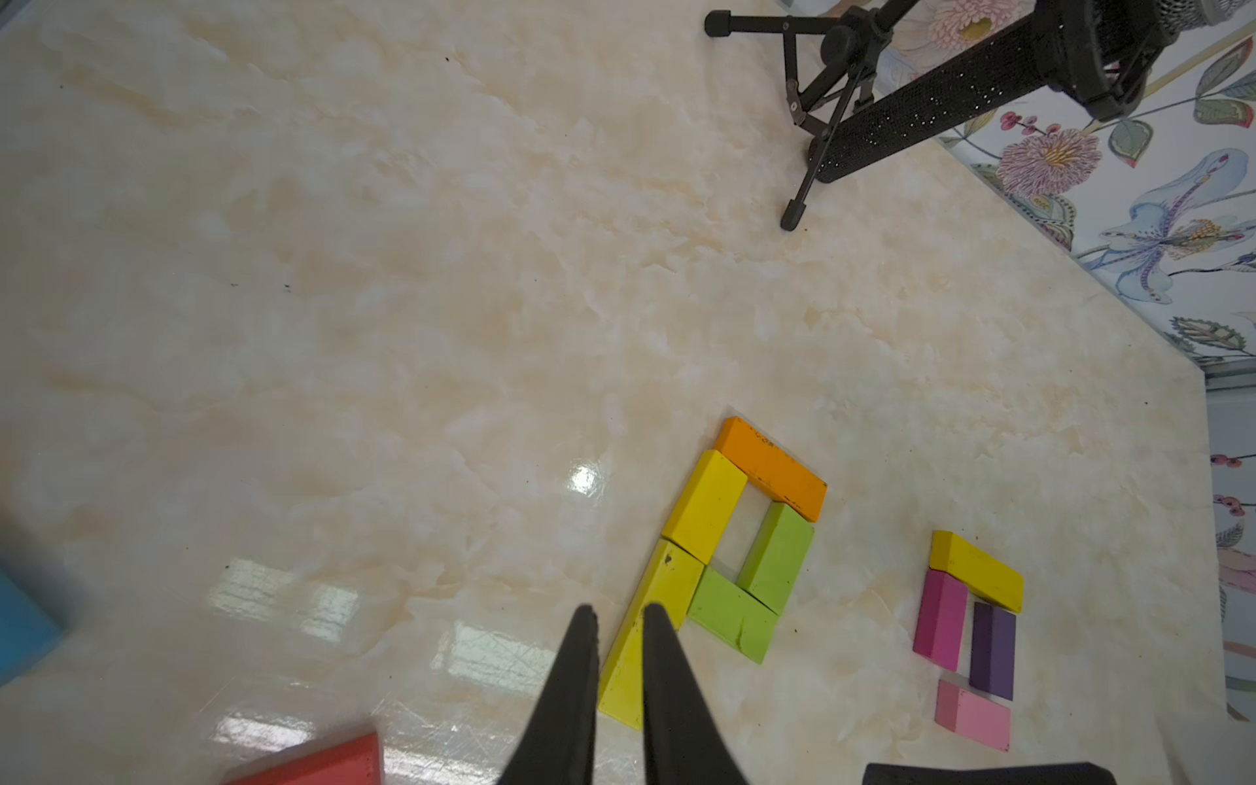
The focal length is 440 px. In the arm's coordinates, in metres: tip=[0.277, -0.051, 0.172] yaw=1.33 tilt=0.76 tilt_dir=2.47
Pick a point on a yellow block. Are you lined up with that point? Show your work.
Yellow block: pixel (669, 584)
Where the gripper would land if it went straight down: (515, 540)
Offset right in the image ≈ 0.086 m
Offset up in the image ≈ -0.025 m
Image right, in the arm's axes = (cos(yaw), sin(yaw)) = (cos(1.33), sin(1.33)) = (0.238, 0.971)
Image up, in the arm's axes = (-sin(yaw), cos(yaw)) = (-0.971, 0.238)
Move = offset right × image right + offset up × image up = 0.086 × (0.238, 0.971) + (-0.025) × (-0.971, 0.238) = (0.045, 0.078) m
Target = tip + move = (0.277, -0.051) + (0.045, 0.078) = (0.322, 0.027) m
Distance to move = √(0.045² + 0.078²) = 0.090 m
Lined up (within 0.02 m)? 0.090 ≥ 0.02, so no
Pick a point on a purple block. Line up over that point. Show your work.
Purple block: pixel (992, 666)
Where the gripper would land if it went straight down: (515, 540)
Offset right in the image ≈ 0.361 m
Offset up in the image ≈ -0.104 m
Image right, in the arm's axes = (cos(yaw), sin(yaw)) = (cos(1.33), sin(1.33)) = (0.238, 0.971)
Image up, in the arm's axes = (-sin(yaw), cos(yaw)) = (-0.971, 0.238)
Move = offset right × image right + offset up × image up = 0.361 × (0.238, 0.971) + (-0.104) × (-0.971, 0.238) = (0.187, 0.326) m
Target = tip + move = (0.277, -0.051) + (0.187, 0.326) = (0.464, 0.275) m
Distance to move = √(0.187² + 0.326²) = 0.376 m
Lined up before the move (within 0.02 m)? 0.376 ≥ 0.02, so no
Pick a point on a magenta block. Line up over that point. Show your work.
Magenta block: pixel (939, 625)
Where the gripper would land if it went straight down: (515, 540)
Offset right in the image ≈ 0.310 m
Offset up in the image ≈ -0.070 m
Image right, in the arm's axes = (cos(yaw), sin(yaw)) = (cos(1.33), sin(1.33)) = (0.238, 0.971)
Image up, in the arm's axes = (-sin(yaw), cos(yaw)) = (-0.971, 0.238)
Move = offset right × image right + offset up × image up = 0.310 × (0.238, 0.971) + (-0.070) × (-0.971, 0.238) = (0.142, 0.284) m
Target = tip + move = (0.277, -0.051) + (0.142, 0.284) = (0.419, 0.233) m
Distance to move = √(0.142² + 0.284²) = 0.318 m
Lined up before the move (within 0.02 m)? 0.318 ≥ 0.02, so no
